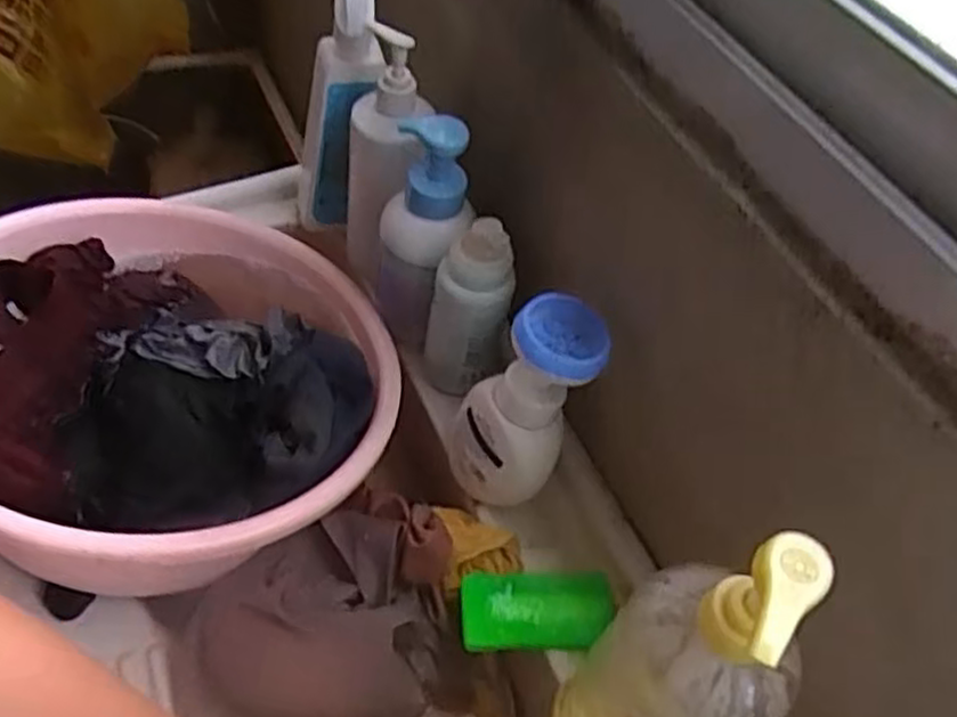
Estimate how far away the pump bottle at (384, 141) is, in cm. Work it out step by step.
Endpoints: (410, 36), (356, 278)
True span ~ 20.8 cm
Span in the image = sqrt((410 - 356)**2 + (278 - 36)**2) = 248 px
Focal length ~ 830 px
Depth = focal length * true span / span in the image = 830 * 20.8 / 248 = 69.6 cm
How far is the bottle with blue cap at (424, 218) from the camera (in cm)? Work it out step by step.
Endpoints: (449, 114), (400, 344)
True span ~ 18.7 cm
Span in the image = sqrt((449 - 400)**2 + (344 - 114)**2) = 235 px
Depth = focal length * true span / span in the image = 830 * 18.7 / 235 = 66.0 cm
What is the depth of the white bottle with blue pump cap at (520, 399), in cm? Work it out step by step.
Endpoints: (576, 298), (473, 501)
True span ~ 15.9 cm
Span in the image = sqrt((576 - 473)**2 + (501 - 298)**2) = 228 px
Depth = focal length * true span / span in the image = 830 * 15.9 / 228 = 57.9 cm
